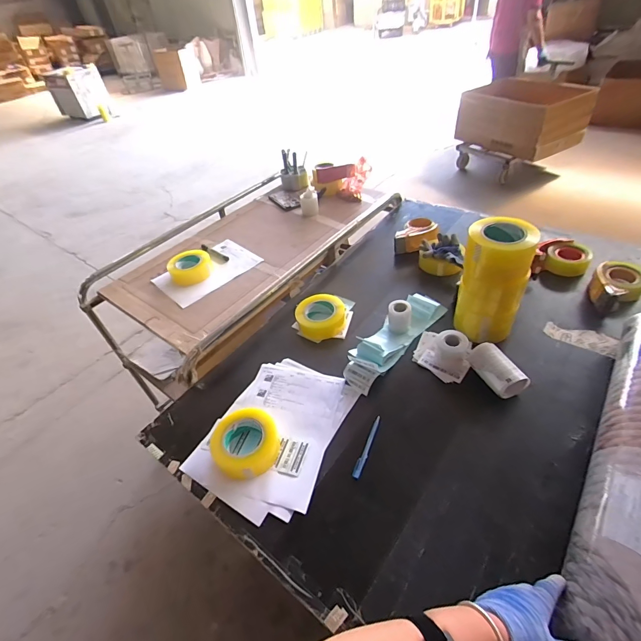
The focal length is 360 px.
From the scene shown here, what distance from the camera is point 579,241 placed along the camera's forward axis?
1195mm

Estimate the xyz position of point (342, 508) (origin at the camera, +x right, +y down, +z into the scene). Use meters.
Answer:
(0.039, 0.327, 0.630)

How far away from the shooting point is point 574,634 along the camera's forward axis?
1.381 ft

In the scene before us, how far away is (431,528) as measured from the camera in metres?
0.596

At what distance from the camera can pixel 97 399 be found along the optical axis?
79.78 inches

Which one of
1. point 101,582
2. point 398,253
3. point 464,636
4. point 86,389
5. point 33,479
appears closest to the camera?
point 464,636

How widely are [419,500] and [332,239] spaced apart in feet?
2.776

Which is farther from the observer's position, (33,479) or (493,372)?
(33,479)

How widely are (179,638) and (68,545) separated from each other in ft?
2.281

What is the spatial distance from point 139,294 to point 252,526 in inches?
31.40

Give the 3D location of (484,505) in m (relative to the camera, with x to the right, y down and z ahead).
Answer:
(0.274, 0.309, 0.603)

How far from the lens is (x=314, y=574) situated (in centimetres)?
56.5

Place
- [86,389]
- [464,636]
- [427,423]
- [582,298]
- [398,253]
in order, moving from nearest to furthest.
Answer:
[464,636], [427,423], [582,298], [398,253], [86,389]

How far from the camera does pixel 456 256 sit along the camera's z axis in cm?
106.9

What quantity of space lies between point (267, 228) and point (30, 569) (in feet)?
5.577

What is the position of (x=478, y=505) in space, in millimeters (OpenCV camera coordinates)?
(265, 310, 606)

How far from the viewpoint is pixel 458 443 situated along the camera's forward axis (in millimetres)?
688

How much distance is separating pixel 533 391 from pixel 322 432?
447 millimetres

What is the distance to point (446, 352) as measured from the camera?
2.674 ft

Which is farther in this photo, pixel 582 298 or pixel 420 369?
pixel 582 298

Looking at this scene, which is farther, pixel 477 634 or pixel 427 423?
pixel 427 423

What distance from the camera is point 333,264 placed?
1.235m

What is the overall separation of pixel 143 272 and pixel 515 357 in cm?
116.4
